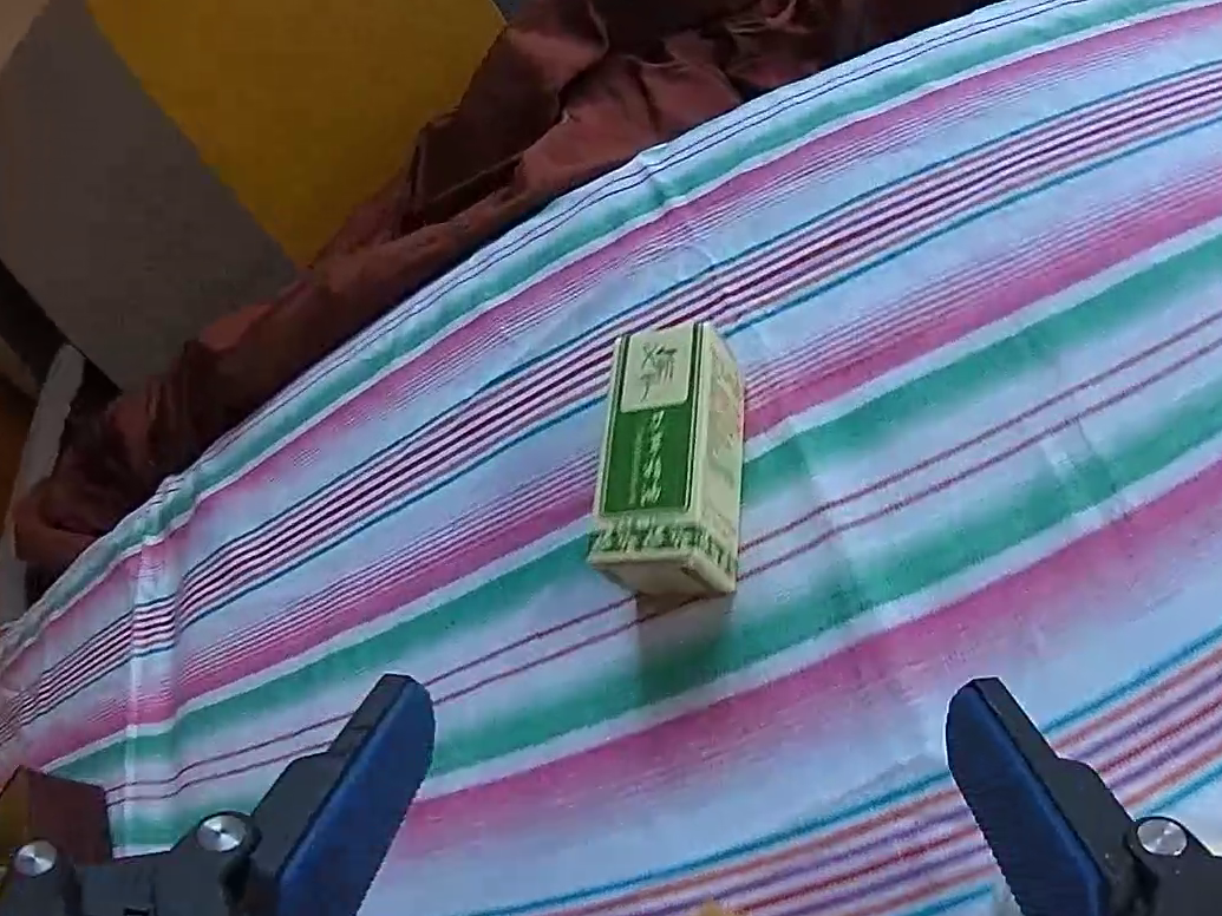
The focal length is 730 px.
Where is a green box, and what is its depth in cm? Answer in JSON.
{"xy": [666, 510], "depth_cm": 18.0}
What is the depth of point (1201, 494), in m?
0.15
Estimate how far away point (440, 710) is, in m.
0.21
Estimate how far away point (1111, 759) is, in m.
0.14
